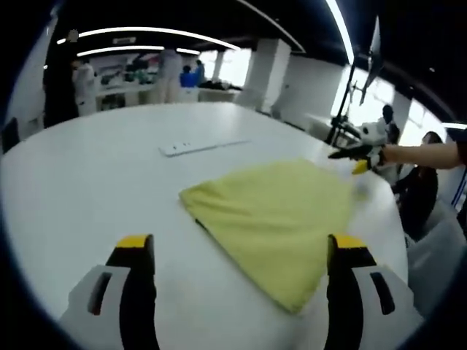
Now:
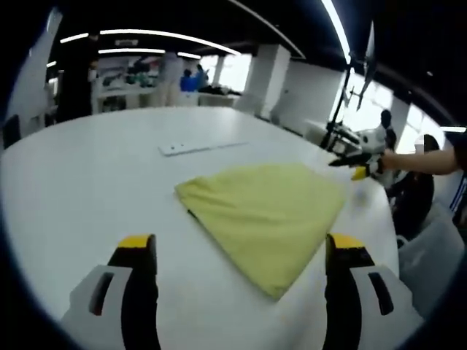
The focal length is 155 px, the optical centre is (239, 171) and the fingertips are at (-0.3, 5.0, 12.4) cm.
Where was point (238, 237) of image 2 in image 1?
[249, 247]
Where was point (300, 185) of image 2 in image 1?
[310, 185]
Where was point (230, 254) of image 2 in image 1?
[240, 264]
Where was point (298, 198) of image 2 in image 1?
[308, 199]
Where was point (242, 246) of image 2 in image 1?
[253, 255]
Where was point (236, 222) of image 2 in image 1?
[248, 232]
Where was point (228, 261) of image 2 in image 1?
[238, 271]
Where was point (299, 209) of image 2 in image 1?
[310, 211]
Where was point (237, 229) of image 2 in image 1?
[250, 239]
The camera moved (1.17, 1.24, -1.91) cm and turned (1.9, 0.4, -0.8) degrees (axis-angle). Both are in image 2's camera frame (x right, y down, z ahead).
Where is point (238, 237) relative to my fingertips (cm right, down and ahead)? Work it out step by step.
In image 1: (249, 247)
Lens distortion: too large to triangulate
Estimated depth ~ 18.0 cm
Right of the camera ~ -0.2 cm
Down from the camera ~ 8.2 cm
From the fingertips = (right, down, depth) - fingertips = (-0.2, 8.2, 18.0) - (-0.3, 5.0, 12.4) = (0.1, 3.2, 5.6) cm
Between the fingers? no
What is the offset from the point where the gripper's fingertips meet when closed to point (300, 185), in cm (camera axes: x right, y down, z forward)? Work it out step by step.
In image 1: (310, 185)
Lens distortion: small
With the camera's turn undone = (310, 185) rotated by (-1.9, -0.4, 0.8) degrees = (309, 191)
Disparity in x = 309 - 300 = 9 px, too small to triangulate
Estimated depth ~ 33.9 cm
Right of the camera ~ 14.2 cm
Down from the camera ~ 3.3 cm
From the fingertips = (right, down, depth) - fingertips = (14.2, 3.3, 33.9) - (-0.3, 5.0, 12.4) = (14.5, -1.7, 21.5) cm
Between the fingers? no
